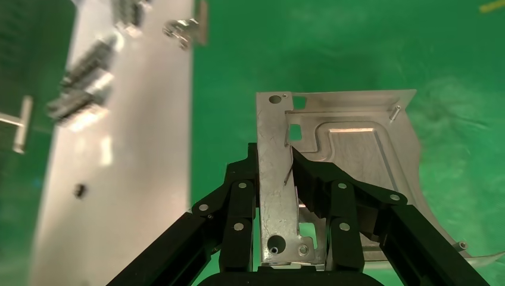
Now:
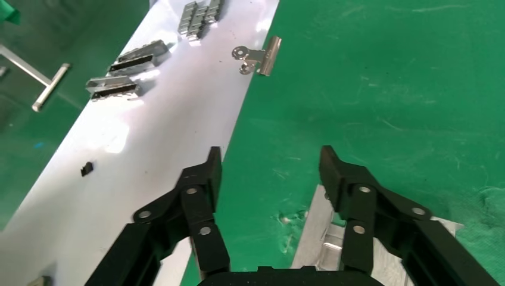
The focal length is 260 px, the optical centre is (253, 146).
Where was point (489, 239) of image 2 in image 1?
[438, 129]
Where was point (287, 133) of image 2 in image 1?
[239, 94]
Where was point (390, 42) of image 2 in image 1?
out of view
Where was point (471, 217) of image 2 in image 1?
[421, 115]
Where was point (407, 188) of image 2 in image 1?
hidden
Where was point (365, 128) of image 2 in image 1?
[309, 64]
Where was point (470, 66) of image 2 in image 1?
out of view
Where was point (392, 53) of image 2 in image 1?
out of view
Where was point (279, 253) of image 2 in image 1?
hidden
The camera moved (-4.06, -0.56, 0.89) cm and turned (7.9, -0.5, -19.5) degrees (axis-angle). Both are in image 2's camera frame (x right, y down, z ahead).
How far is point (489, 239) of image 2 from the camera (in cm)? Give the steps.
Match in image 1: (438, 129)
Lens distortion: small
Corrected for the turn = (438, 129) rotated by (-7.9, 0.5, 19.5) degrees = (433, 229)
Shift in x = 433 - 489 = -56 px
Pixels from centre = 433 - 253 = 180 px
Depth = (focal length · move right - pixels from centre · move ahead) / shift = (260 · (-4.06) - 180 · 0.89) / (-56) = (-1055.6 - 160.2) / (-56) = -1215.8 / (-56) = 21.7 cm
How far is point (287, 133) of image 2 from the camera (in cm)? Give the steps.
Match in image 1: (239, 94)
Lens distortion: small
Corrected for the turn = (239, 94) rotated by (-7.9, 0.5, 19.5) degrees = (253, 129)
Shift in x = 253 - 287 = -34 px
Pixels from centre = 253 - 253 = 0 px
Depth = (focal length · move right - pixels from centre · move ahead) / shift = (260 · (-4.06) - 0 · 0.89) / (-34) = (-1055.6 - 0) / (-34) = -1055.6 / (-34) = 31.0 cm
